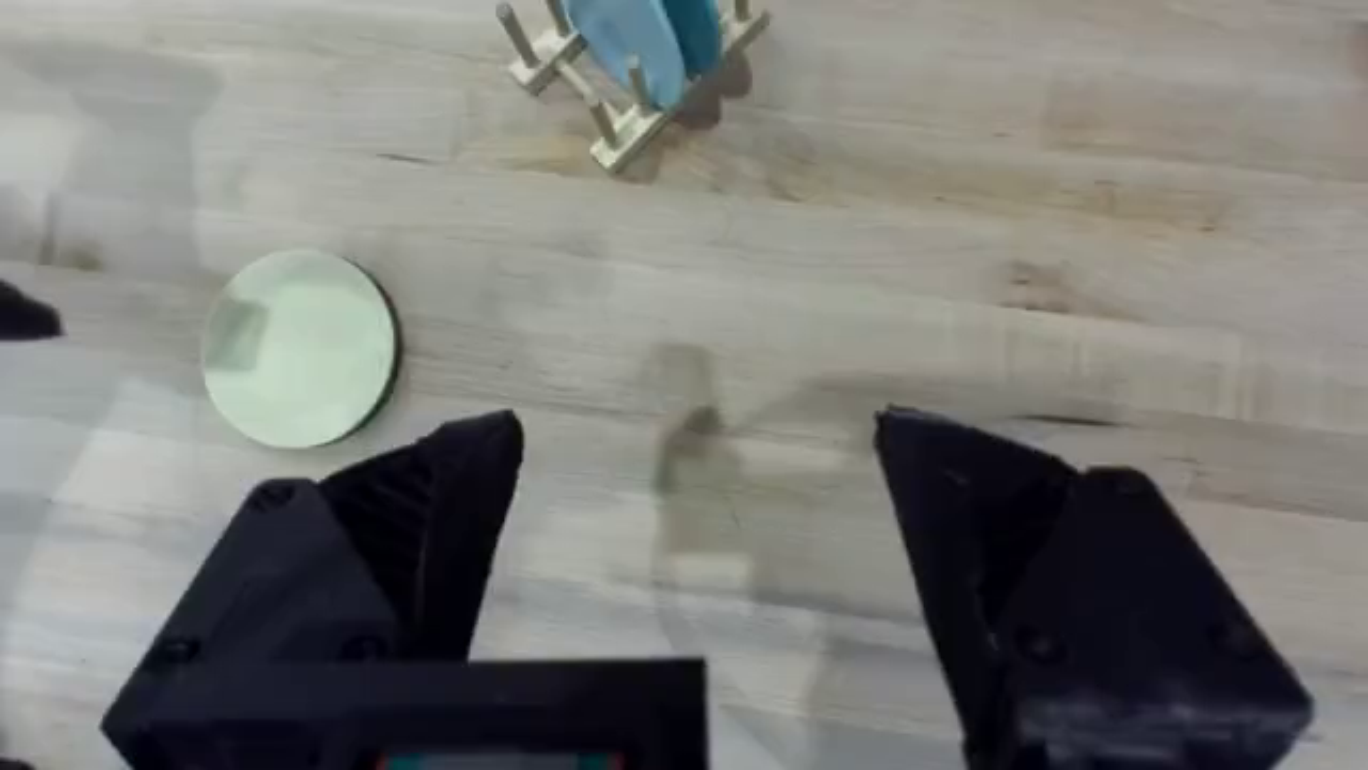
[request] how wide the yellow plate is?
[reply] 11.9 centimetres
